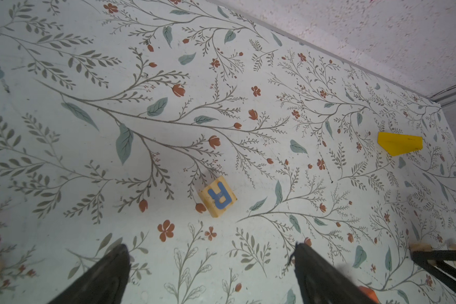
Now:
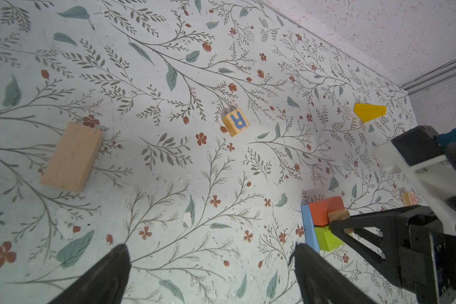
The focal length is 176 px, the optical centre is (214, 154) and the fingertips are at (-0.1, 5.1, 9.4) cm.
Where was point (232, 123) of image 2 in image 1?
[211, 201]
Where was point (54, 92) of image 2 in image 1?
out of view
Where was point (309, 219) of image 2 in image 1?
out of view
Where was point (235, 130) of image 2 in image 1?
[216, 211]
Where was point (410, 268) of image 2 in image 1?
out of view
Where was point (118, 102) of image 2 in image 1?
[35, 198]
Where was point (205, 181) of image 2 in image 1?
[169, 300]
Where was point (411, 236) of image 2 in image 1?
out of view
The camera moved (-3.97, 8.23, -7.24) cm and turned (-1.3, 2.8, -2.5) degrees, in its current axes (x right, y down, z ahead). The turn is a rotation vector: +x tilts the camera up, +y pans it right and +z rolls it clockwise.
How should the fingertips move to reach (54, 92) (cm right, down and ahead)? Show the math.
Same point in image 1: out of view, so can't triangulate
Estimated depth ≈ 18.6 cm
Right of the camera ≈ -16.8 cm
Down from the camera ≈ -6.1 cm
Offset = (right, down, depth) - fingertips = (-16.8, -6.1, 18.6) - (-0.1, 5.1, 9.4) = (-16.7, -11.2, 9.2) cm
Between the fingers? no
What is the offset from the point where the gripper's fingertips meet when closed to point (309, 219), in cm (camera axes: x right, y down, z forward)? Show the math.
Same point in image 1: out of view, so can't triangulate
Estimated depth ≈ 26.5 cm
Right of the camera ≈ 14.5 cm
Down from the camera ≈ 9.2 cm
Offset = (right, down, depth) - fingertips = (14.5, 9.2, 26.5) - (-0.1, 5.1, 9.4) = (14.6, 4.1, 17.1) cm
Between the fingers? no
